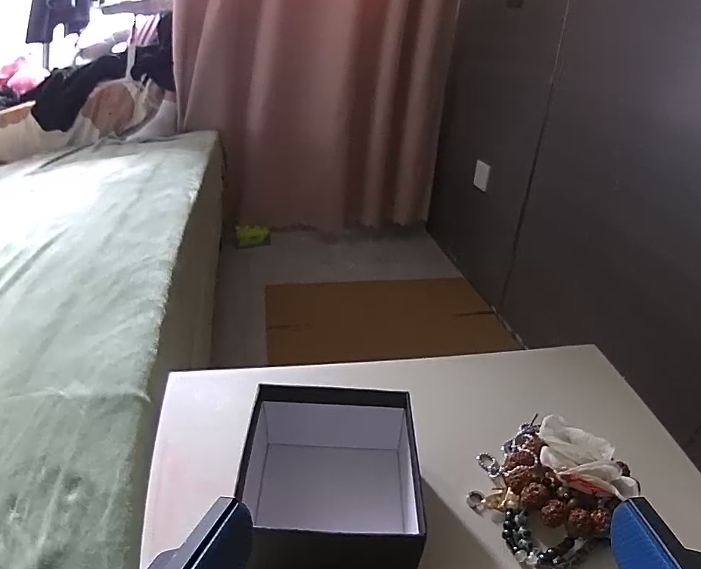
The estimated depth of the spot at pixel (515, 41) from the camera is 1167 mm.
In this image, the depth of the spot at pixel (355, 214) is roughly 1770 mm.
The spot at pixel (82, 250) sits 648 mm from the camera.
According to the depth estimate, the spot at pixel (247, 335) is 1222 mm from the camera.
